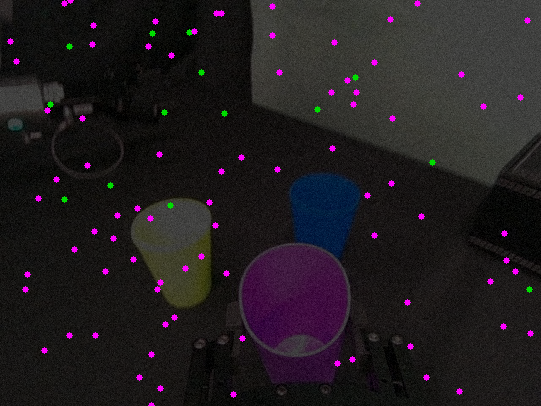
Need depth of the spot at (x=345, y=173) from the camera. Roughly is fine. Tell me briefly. 0.49 metres or so.
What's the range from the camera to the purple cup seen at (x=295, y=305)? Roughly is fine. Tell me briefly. Its depth is about 0.20 metres.
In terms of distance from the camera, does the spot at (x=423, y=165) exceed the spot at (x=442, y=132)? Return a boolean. false
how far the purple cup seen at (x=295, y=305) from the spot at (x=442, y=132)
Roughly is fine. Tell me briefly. That's roughly 0.68 metres.
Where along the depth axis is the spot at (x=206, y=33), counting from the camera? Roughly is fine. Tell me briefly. 0.89 metres.
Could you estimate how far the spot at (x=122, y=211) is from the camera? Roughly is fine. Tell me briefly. Its depth is about 0.42 metres.
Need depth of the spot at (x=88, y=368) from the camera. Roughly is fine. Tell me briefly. It's about 0.26 metres away.
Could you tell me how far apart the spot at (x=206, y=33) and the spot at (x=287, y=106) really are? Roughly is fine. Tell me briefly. They're about 0.32 metres apart.
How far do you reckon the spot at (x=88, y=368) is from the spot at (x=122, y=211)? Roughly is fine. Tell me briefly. approx 0.21 metres
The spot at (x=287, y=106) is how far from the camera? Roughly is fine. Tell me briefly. It's 1.06 metres away.
